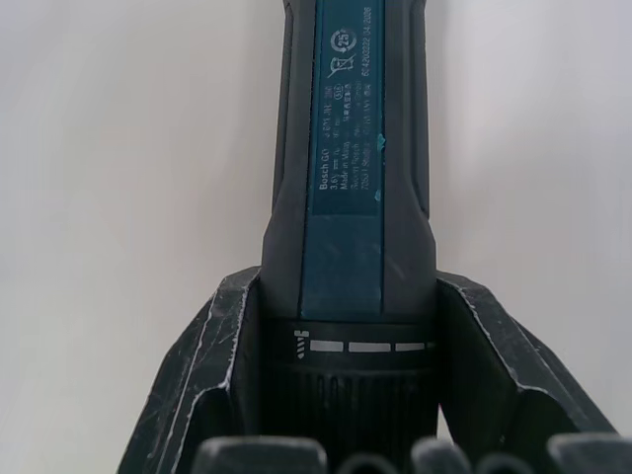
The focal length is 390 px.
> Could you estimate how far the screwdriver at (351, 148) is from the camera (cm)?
7.8
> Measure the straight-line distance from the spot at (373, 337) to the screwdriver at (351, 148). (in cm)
3.7
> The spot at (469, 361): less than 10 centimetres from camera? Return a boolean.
true
